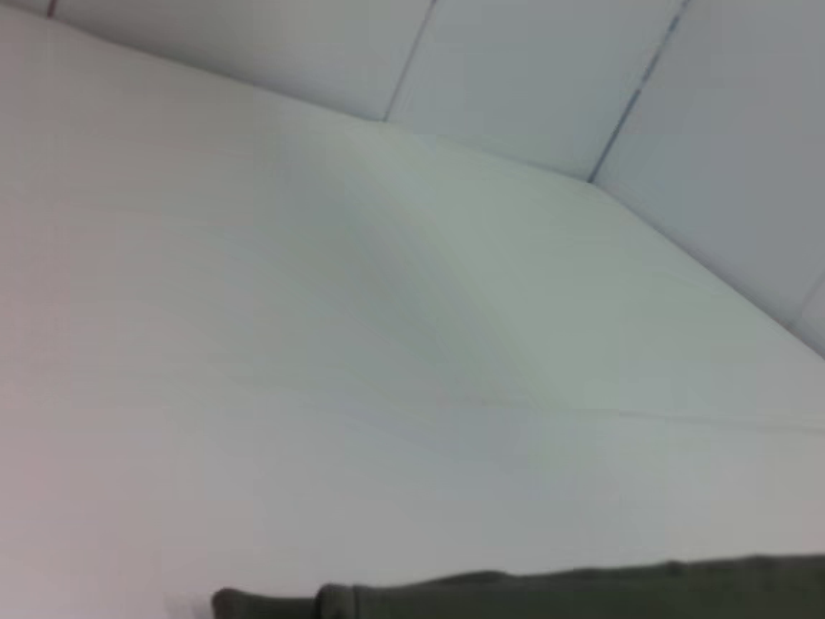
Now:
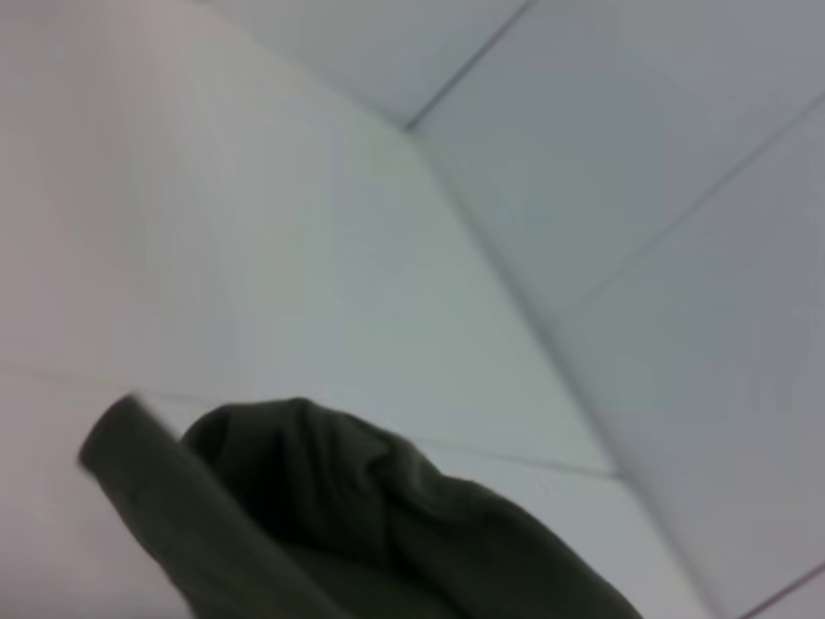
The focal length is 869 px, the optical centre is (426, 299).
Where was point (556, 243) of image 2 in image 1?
[759, 247]
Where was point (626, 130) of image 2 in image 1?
[796, 120]
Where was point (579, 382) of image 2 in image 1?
out of view
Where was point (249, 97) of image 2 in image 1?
[439, 186]
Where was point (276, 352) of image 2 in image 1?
[525, 367]
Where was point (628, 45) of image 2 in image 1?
[772, 43]
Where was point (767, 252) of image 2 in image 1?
out of view
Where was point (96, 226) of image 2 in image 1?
[355, 293]
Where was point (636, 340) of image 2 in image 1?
out of view
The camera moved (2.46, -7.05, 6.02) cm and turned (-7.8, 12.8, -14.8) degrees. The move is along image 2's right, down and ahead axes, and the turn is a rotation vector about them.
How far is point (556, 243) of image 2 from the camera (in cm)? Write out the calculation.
Same point in image 1: (759, 247)
Lens distortion: small
With the camera's turn undone = (759, 247) rotated by (7.8, -12.8, 14.8) degrees = (572, 193)
Disparity in y = 193 - 243 = -50 px
Pixels from centre = 193 - 299 = -106 px
Depth = (focal length · move down - pixels from centre · move ahead) / disparity = (869 · (-7.05) - (-106) · 6.02) / (-50) = (-6126.45 - (-638.12)) / (-50) = -5488.33 / (-50) = 109.8 cm
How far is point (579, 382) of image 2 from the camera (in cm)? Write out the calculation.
Same point in image 1: out of view, so can't triangulate
Depth ≈ 98.4 cm
